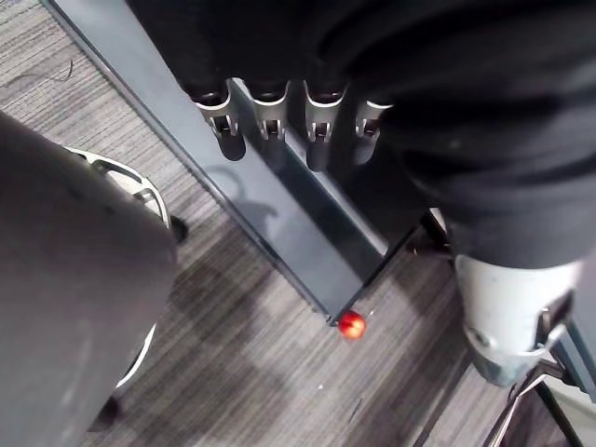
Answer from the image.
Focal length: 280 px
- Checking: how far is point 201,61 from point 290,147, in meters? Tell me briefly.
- Roughly 0.410 metres.
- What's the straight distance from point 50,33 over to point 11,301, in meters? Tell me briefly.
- Just about 0.647 metres.
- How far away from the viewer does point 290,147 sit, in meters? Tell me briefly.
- Somewhere near 0.479 metres.
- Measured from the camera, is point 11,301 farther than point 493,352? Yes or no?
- no
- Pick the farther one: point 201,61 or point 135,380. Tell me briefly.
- That would be point 135,380.
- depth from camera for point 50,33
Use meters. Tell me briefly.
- Point 50,33 sits about 0.480 metres away.
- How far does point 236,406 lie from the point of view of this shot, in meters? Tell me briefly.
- 0.572 metres from the camera.
